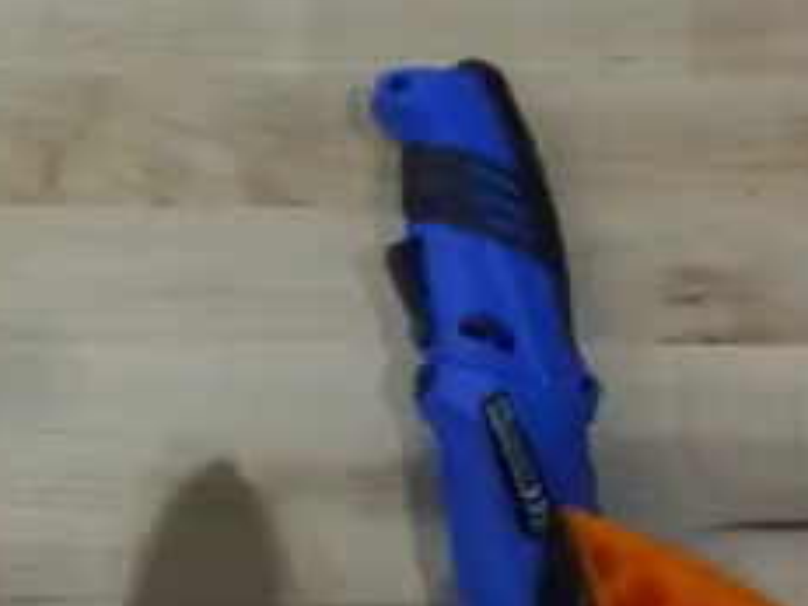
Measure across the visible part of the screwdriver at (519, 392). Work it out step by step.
Real size ≈ 5.4 cm
Endpoints: (421, 413), (592, 377)
Size in pixels = √((592 − 421)² + (413 − 377)²) = 175 px
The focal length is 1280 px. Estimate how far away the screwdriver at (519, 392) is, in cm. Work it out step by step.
Distance = focal length × real size / size in pixels = 1280 × 5.4 / 175 = 39.5 cm
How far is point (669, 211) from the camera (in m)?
0.424
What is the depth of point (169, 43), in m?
0.436
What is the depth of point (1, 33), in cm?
43.9
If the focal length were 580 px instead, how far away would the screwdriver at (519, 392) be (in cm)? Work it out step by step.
Distance = focal length × real size / size in pixels = 580 × 5.4 / 175 = 17.9 cm
